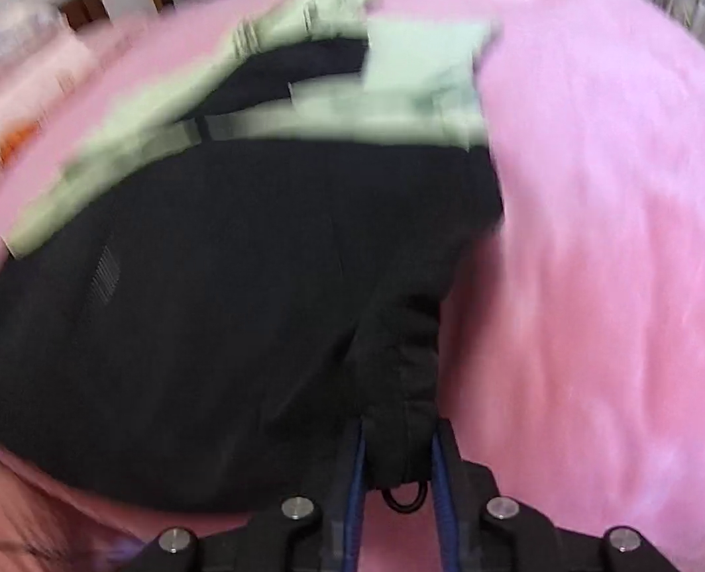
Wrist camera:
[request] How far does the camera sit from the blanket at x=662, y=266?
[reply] ~17.0 cm
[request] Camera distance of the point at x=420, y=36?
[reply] ~38.6 cm
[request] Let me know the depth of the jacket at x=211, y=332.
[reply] ~19.8 cm
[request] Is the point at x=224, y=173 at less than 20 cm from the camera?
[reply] no
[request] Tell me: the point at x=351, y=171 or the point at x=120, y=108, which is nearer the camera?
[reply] the point at x=351, y=171
